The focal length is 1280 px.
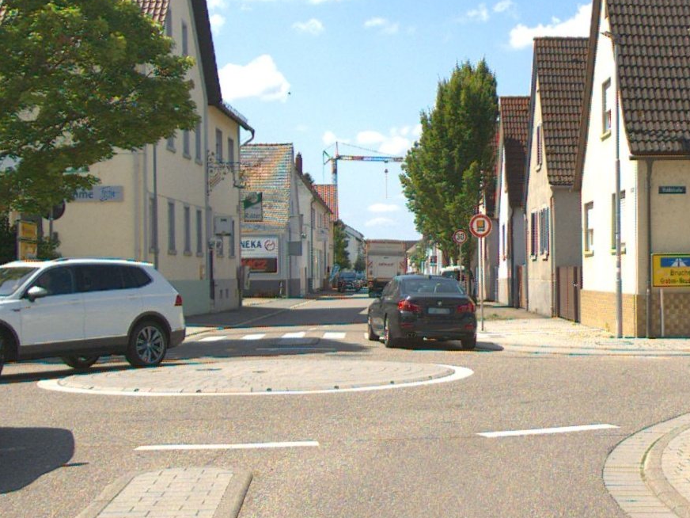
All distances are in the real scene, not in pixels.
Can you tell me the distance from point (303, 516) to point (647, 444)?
166 inches

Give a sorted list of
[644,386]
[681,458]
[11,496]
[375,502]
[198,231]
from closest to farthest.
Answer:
[375,502] → [11,496] → [681,458] → [644,386] → [198,231]

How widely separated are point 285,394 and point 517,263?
39291mm

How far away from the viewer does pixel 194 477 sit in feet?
30.9

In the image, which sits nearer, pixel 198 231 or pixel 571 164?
pixel 571 164

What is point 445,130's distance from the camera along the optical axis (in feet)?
182

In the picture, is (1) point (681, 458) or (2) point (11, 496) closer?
(2) point (11, 496)

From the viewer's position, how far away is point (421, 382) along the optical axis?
646 inches

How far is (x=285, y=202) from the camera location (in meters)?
80.4

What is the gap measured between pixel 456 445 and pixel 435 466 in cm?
98

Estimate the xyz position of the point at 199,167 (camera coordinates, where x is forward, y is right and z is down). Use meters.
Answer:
(50.00, -5.49, -3.33)

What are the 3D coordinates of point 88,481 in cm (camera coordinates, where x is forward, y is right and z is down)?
(955, -184, 154)

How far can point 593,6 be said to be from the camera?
3183 cm

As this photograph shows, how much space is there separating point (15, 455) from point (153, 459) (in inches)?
56.7

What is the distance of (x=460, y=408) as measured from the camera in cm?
1377

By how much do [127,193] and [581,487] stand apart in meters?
33.1

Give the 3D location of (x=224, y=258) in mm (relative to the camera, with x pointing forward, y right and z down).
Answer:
(55513, -5073, -4)

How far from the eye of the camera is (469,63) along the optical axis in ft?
184

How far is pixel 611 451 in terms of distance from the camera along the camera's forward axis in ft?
34.9

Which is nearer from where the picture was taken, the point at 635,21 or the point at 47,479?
the point at 47,479

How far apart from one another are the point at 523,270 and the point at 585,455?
40011 mm

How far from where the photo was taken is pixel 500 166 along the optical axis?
5938 centimetres

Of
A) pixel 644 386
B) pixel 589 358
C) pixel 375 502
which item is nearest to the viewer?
pixel 375 502
